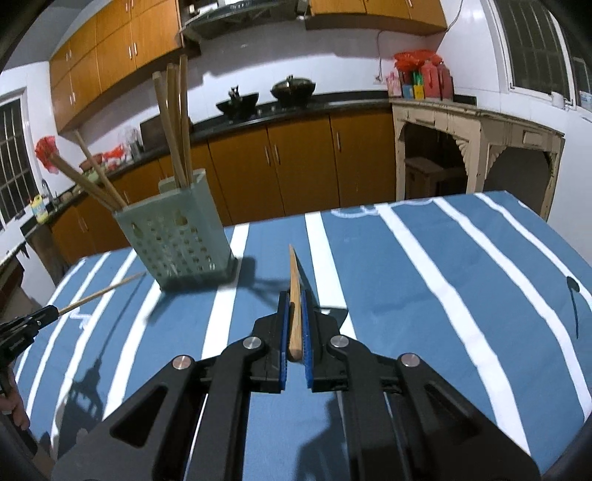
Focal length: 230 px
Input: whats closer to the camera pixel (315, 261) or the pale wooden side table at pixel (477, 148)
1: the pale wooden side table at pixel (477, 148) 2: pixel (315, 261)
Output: 2
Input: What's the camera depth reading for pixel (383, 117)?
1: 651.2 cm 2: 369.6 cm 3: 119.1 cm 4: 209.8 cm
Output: 3
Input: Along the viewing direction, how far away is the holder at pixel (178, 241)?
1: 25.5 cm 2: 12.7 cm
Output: 1
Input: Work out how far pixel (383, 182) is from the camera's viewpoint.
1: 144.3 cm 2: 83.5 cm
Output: 1
